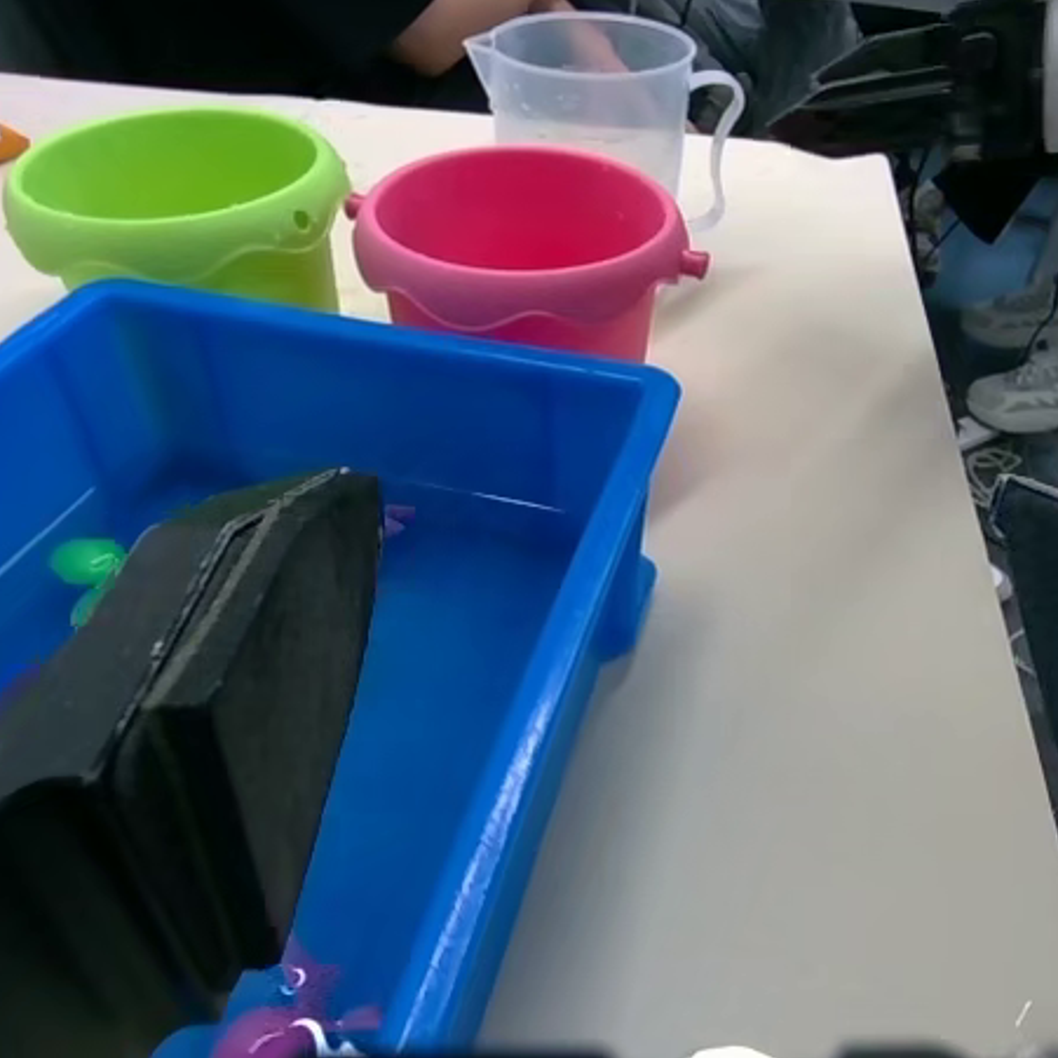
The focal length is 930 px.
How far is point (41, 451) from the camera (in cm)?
27.6
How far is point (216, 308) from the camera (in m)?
0.290
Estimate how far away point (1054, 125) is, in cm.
33.1
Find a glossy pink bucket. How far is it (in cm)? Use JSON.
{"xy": [524, 245], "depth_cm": 37.8}
